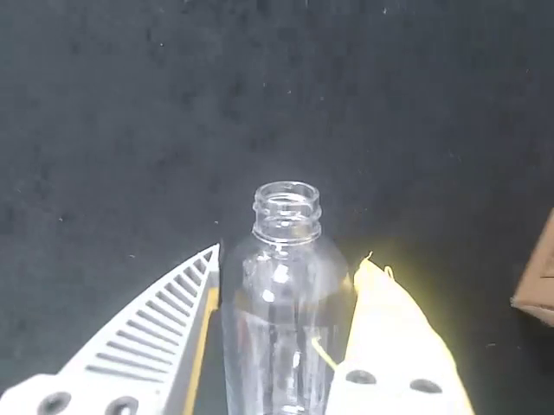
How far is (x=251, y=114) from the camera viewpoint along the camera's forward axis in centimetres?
22.6

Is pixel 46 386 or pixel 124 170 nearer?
pixel 46 386

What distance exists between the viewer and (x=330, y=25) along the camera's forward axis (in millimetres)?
236

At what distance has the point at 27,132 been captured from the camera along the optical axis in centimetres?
23.2

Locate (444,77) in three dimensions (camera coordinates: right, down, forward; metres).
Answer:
(0.102, -0.071, 0.226)

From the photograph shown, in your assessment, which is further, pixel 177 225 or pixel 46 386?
pixel 177 225

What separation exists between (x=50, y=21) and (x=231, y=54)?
0.118 m

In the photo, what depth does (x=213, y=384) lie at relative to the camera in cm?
19.5

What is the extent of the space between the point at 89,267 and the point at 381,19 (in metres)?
0.220

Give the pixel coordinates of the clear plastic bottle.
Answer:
[286, 294]

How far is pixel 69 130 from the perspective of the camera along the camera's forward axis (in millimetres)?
231

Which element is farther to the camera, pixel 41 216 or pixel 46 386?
pixel 41 216

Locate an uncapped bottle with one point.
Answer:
(282, 312)

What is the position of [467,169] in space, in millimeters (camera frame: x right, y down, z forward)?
(109, -18, 213)

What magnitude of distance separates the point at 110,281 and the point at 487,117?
0.739 feet

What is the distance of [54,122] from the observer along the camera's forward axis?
233 mm

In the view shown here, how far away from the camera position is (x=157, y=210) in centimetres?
21.8

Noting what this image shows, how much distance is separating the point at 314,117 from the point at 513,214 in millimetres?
117

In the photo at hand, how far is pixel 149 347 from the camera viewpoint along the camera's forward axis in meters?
0.088
